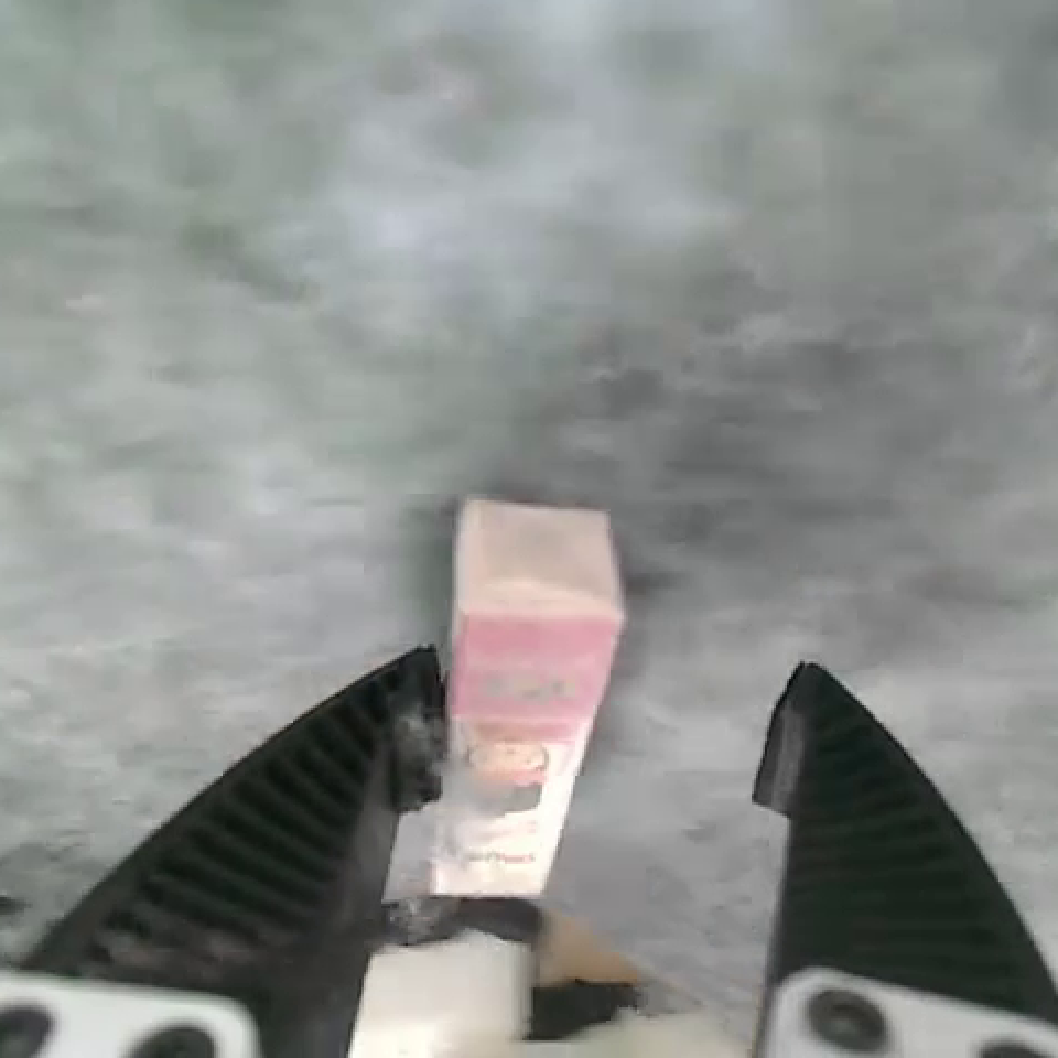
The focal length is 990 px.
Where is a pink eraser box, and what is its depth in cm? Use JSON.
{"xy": [536, 618], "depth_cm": 9.6}
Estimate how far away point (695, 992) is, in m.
0.189
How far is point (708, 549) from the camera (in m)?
0.112
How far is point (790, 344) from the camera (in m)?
0.094
